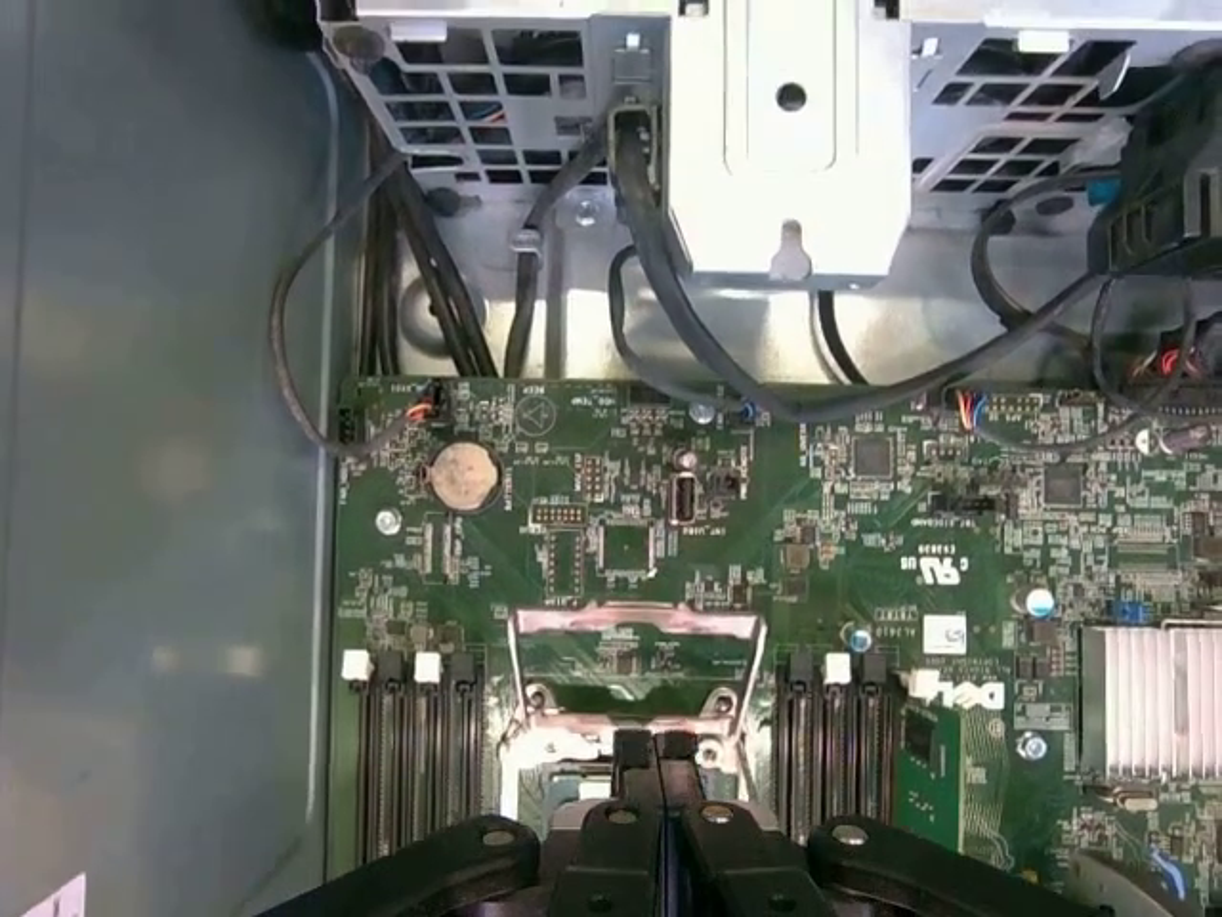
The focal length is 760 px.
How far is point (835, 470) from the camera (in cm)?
22.9
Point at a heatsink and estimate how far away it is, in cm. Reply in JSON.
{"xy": [1156, 698], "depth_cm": 21.6}
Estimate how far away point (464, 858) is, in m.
0.099
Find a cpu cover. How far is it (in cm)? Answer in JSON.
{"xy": [640, 619], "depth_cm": 22.8}
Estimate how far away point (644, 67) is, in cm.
17.0
